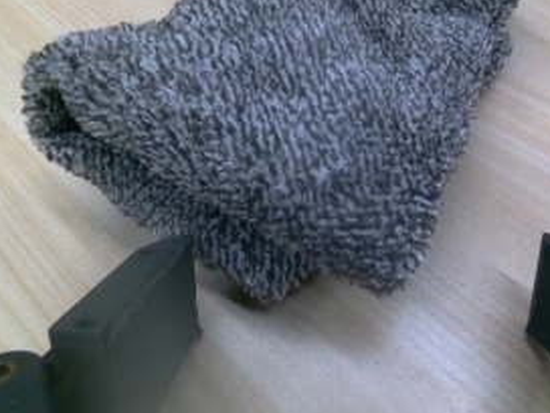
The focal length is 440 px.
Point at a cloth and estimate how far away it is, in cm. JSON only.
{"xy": [282, 144], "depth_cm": 8.0}
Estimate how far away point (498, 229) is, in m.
0.115
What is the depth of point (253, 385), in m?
0.097
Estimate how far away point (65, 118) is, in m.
0.090
